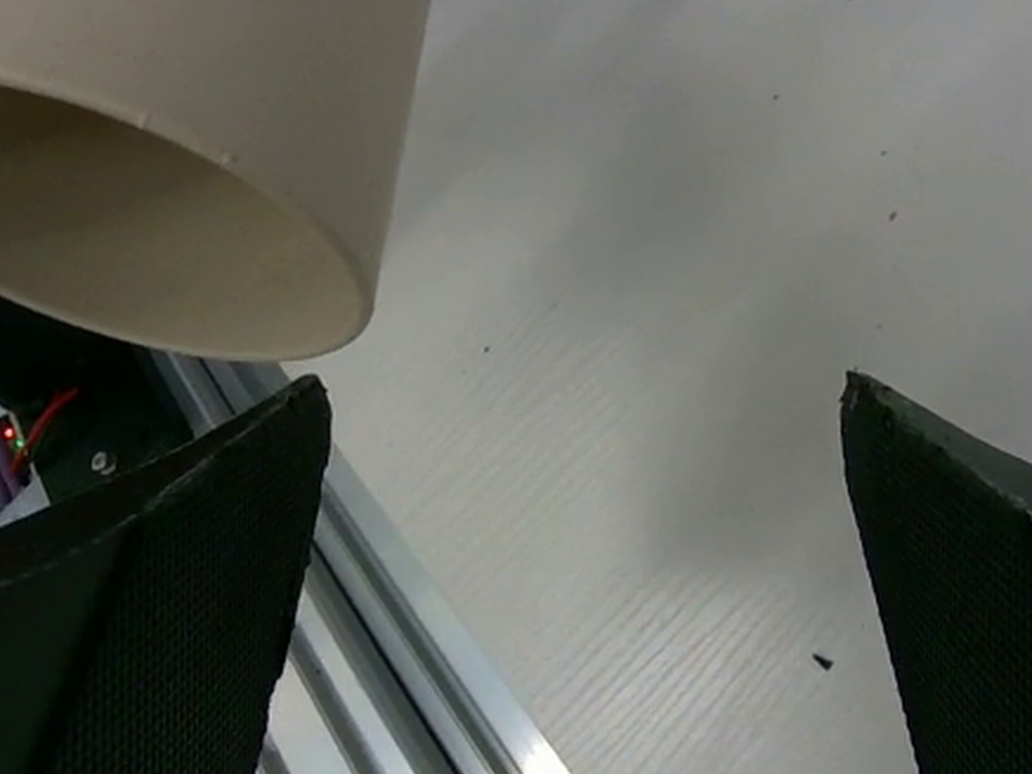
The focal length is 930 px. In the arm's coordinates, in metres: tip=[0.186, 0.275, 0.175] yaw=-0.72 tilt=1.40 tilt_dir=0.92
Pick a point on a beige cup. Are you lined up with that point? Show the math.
Beige cup: at (128, 109)
Where the gripper would land if lowered straight down: (799, 584)
Error right in the picture ≈ -0.031 m
Error up in the picture ≈ 0.018 m
Picture right, in the arm's axes = (cos(yaw), sin(yaw)) = (cos(-0.72), sin(-0.72)) = (0.752, -0.659)
Picture up, in the arm's axes = (-sin(yaw), cos(yaw)) = (0.659, 0.752)
Move = error right * picture right + error up * picture up = -0.031 * (0.752, -0.659) + 0.018 * (0.659, 0.752) = (-0.011, 0.034) m
New position = tip + move = (0.186, 0.275) + (-0.011, 0.034) = (0.175, 0.309) m
Distance to move = sqrt((-0.011)^2 + 0.034^2) = 0.036 m
Lined up (within 0.02 m)? 0.036 >= 0.02, so no
